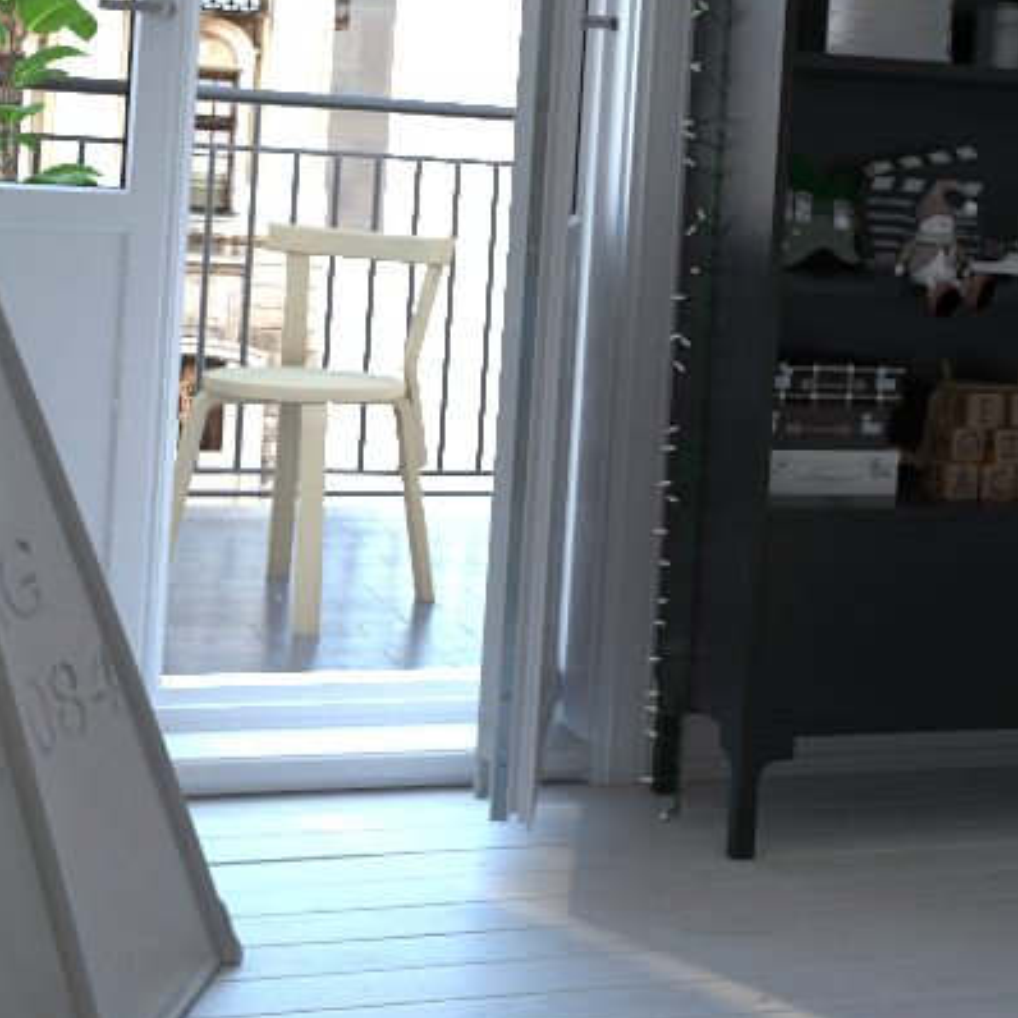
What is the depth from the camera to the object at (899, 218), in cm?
336.1
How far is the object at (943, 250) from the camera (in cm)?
308.0
